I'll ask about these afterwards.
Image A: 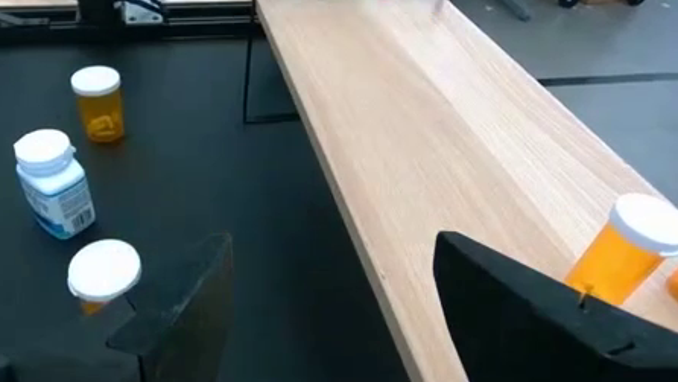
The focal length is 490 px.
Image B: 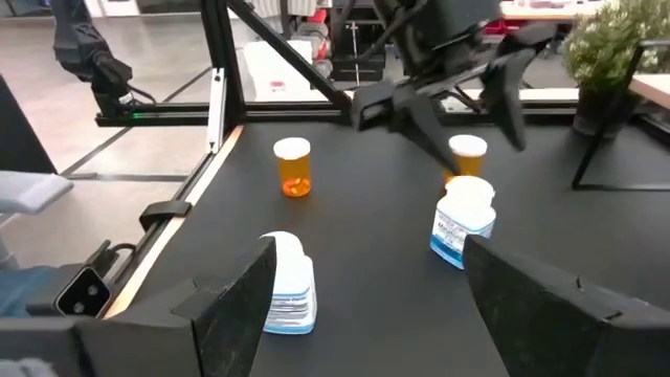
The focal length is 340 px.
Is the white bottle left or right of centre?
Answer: right
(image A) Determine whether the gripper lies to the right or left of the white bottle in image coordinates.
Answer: right
